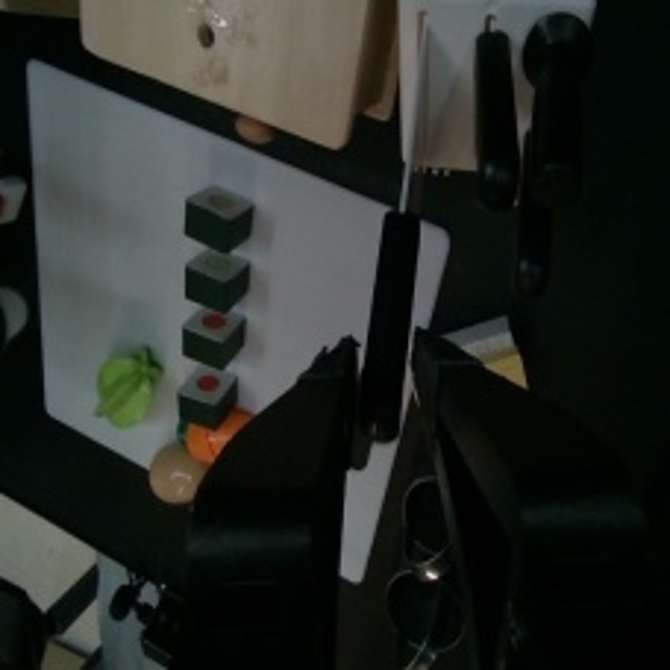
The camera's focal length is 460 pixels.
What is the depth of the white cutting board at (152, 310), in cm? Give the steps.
Physical span ≈ 29.0 cm
Opposite edges: (99, 441), (223, 139)
Span in the image = √((223 - 99)² + (441 - 139)²) = 326 px
Depth = focal length · physical span / span in the image = 460 · 29.0 / 326 = 40.9 cm
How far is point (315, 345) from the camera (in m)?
0.373
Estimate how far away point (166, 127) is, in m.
0.355
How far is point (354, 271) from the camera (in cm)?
34.7
